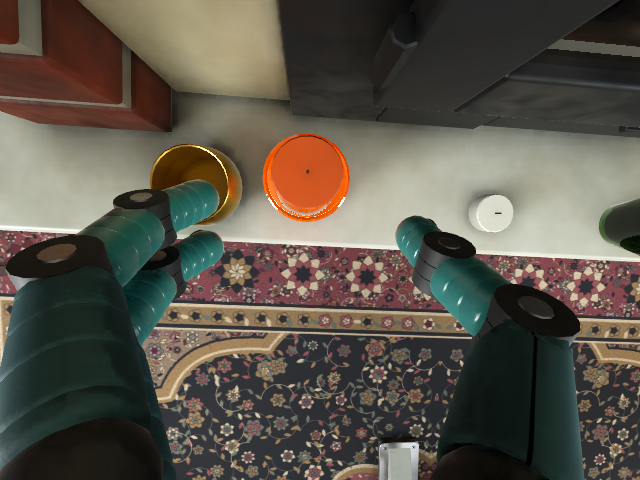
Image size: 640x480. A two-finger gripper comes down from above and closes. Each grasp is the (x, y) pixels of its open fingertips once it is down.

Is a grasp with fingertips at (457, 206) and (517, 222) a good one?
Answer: Yes

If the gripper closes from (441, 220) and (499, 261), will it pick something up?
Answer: No

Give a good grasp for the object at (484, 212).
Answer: [[487, 240], [491, 184]]

